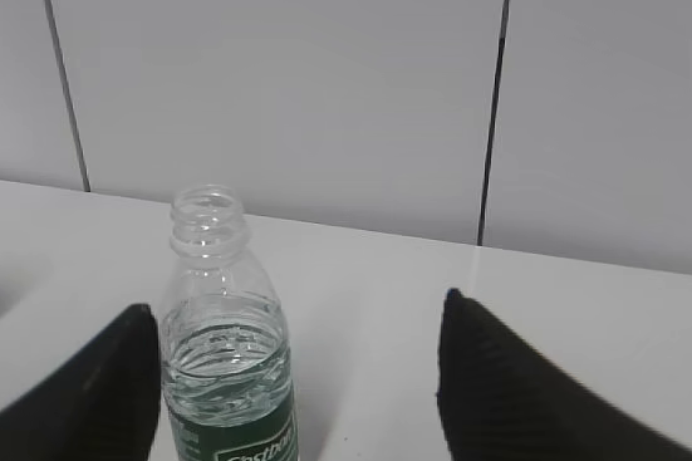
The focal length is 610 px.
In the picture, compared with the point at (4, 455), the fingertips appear higher.
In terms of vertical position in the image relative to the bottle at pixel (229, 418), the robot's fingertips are further up.
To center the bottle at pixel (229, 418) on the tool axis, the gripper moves 2.8 cm to the left and 12.2 cm down.
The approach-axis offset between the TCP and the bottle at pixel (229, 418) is 10.7 cm.
